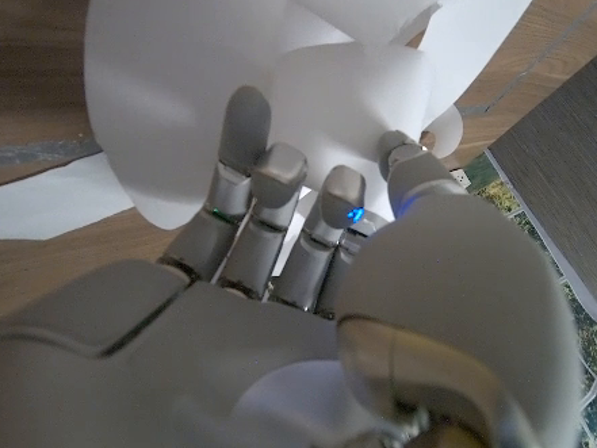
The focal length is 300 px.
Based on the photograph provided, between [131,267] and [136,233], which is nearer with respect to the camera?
[131,267]

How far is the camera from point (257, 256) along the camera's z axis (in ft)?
0.380

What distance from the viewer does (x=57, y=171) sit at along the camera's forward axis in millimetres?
233

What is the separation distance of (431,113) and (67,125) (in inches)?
11.19

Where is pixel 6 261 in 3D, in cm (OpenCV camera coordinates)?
(-25.7, 3.2, 29.7)

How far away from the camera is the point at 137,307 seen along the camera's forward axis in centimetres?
6.7

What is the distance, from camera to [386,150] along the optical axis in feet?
0.408

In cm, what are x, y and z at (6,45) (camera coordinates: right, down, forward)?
(-13.7, -7.8, 16.1)

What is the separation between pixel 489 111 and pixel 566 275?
0.570m

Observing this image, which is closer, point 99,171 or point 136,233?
point 99,171

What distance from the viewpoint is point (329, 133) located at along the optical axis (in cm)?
13.8

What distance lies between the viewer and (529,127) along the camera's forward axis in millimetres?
1720

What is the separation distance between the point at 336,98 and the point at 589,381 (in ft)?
2.814

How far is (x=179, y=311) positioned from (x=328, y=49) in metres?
0.117

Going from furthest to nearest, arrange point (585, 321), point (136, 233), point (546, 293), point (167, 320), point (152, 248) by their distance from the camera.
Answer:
point (585, 321), point (152, 248), point (136, 233), point (167, 320), point (546, 293)

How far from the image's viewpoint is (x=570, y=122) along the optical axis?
155.7 centimetres

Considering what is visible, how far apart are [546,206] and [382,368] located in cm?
224.2

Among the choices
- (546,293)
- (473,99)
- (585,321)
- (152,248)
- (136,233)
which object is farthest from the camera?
(585,321)

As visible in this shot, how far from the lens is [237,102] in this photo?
10.1 centimetres

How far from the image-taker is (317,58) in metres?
0.136

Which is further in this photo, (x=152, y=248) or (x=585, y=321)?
(x=585, y=321)

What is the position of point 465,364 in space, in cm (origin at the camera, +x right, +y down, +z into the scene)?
(2.5, 1.9, 4.2)
